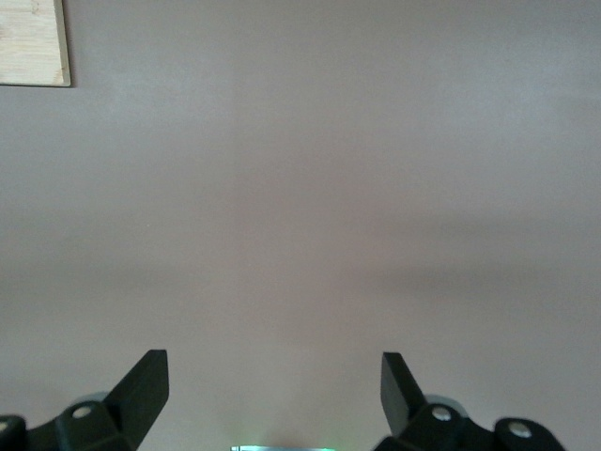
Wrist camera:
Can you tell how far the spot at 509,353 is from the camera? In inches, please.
24.0 inches
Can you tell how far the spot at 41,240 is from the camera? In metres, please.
0.579 metres
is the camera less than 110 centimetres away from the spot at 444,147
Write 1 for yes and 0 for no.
1
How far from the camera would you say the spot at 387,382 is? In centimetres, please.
14.2 centimetres
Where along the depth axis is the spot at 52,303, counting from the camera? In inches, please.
23.8 inches
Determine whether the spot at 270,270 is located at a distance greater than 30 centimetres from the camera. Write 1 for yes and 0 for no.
1
